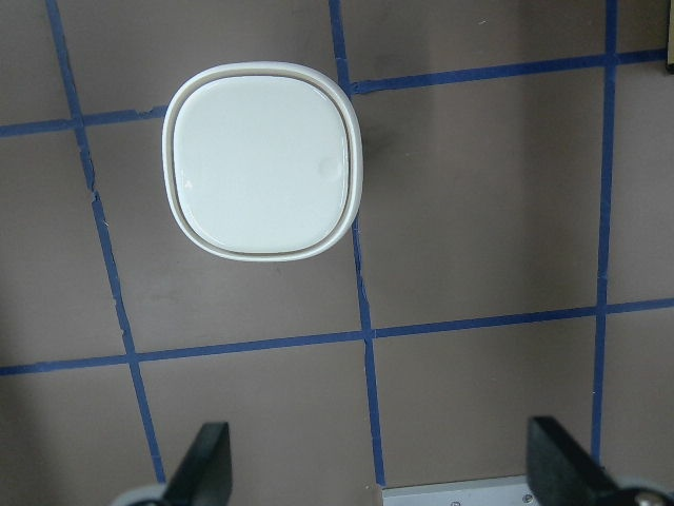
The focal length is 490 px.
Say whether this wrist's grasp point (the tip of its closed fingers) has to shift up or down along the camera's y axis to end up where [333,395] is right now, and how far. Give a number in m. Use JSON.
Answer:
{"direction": "down", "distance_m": 0.095}

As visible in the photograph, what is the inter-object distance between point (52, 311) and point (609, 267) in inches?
21.99

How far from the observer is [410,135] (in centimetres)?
44.6

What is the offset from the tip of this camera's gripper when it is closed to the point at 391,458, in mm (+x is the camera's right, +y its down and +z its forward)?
(42, 171, 380)

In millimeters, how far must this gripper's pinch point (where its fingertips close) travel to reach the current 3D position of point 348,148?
201

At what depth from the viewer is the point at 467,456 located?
54.0cm

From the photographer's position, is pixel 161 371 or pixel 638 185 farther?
pixel 161 371

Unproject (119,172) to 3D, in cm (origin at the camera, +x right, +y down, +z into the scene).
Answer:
(-20.8, -7.2, 45.3)

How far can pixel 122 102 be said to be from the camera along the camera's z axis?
436mm

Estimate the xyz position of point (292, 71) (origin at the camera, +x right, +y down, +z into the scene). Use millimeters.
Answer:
(-32, -111, 304)

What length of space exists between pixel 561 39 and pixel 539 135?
0.271 feet

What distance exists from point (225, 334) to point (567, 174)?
36.8 centimetres

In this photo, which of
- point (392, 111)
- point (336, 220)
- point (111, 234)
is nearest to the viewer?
point (336, 220)

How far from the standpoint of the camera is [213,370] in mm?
509

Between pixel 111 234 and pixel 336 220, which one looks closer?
pixel 336 220

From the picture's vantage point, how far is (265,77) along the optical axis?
0.992 feet

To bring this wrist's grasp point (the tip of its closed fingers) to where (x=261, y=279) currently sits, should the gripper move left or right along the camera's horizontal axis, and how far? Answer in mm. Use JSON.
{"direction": "left", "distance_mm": 92}

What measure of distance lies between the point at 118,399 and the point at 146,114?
298 mm

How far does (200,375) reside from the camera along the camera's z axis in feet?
1.67

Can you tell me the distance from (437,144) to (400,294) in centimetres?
15.0

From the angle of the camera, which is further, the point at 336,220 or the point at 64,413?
the point at 64,413

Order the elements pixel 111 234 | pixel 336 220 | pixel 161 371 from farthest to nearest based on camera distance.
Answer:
pixel 161 371 > pixel 111 234 > pixel 336 220

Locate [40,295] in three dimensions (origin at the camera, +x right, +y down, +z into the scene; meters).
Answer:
(-0.302, 0.046, 0.484)

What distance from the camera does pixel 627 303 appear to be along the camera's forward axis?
0.49 meters

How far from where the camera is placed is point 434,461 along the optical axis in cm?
54.1

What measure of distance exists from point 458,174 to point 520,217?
2.94 inches

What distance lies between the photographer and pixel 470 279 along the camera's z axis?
0.48m
